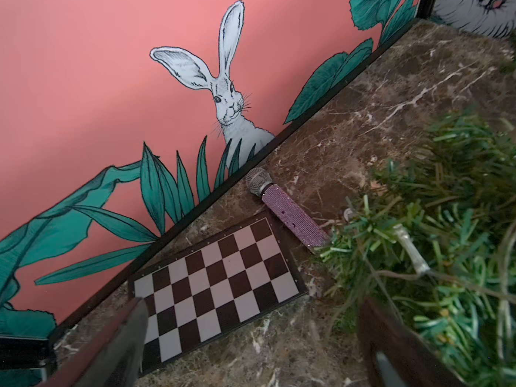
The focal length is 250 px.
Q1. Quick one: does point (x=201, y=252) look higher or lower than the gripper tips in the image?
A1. higher

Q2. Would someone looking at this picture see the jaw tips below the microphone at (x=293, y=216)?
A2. yes

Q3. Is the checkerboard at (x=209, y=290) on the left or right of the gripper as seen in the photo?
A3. left

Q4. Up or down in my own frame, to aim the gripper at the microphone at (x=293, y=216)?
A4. down

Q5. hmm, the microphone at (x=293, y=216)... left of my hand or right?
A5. right

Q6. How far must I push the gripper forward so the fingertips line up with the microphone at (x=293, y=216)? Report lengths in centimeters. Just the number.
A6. 28.8

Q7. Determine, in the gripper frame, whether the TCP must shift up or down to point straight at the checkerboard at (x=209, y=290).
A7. down

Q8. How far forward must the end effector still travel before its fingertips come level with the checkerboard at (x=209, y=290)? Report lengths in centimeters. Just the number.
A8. 21.5

